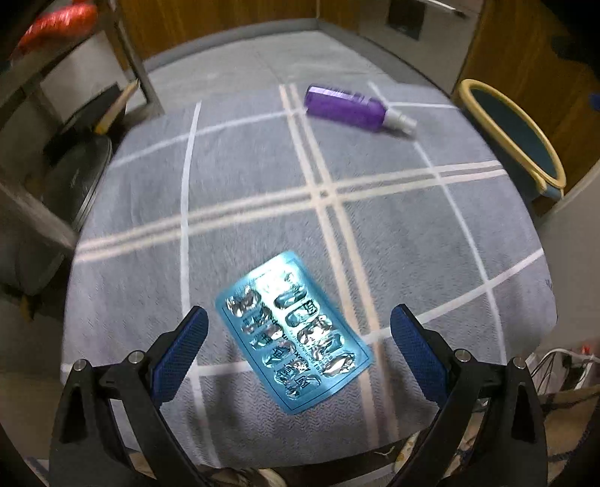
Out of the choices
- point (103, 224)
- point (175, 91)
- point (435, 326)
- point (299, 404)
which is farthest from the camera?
point (175, 91)

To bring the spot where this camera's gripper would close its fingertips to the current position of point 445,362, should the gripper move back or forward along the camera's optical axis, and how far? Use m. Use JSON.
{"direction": "back", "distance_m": 0.068}

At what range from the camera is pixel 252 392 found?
0.13 m

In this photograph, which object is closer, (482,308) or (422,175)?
(482,308)

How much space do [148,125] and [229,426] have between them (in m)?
0.37

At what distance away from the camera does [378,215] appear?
0.597 ft

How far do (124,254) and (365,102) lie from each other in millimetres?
286

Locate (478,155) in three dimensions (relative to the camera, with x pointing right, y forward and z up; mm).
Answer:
(234, 211, 116)

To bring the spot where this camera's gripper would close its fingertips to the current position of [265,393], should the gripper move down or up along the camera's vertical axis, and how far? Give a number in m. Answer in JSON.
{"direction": "down", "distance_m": 0.064}

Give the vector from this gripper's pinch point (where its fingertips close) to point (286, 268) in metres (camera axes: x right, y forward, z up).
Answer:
(-0.007, 0.029, 0.019)

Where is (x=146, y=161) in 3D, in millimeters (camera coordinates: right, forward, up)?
(-178, 217, 99)

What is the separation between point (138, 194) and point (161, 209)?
0.05m

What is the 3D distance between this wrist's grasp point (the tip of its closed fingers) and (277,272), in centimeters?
3.5

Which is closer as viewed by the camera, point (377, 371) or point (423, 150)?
point (377, 371)

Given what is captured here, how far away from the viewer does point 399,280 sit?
0.16 m

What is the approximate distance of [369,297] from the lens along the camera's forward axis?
0.510 feet

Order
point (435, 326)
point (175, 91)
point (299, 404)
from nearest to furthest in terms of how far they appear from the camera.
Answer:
point (299, 404) → point (435, 326) → point (175, 91)

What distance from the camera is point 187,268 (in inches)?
6.56

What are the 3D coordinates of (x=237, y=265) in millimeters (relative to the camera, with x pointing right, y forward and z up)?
(-44, 168, -15)

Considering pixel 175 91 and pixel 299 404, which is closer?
pixel 299 404

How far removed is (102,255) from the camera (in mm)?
171

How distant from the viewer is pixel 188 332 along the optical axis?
0.09 metres

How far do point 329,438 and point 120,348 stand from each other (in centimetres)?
17.8

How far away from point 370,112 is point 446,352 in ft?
0.76

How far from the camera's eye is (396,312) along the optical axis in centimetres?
10.7

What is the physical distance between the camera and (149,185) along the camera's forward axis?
0.20m

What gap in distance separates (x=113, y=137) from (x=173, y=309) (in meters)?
0.61
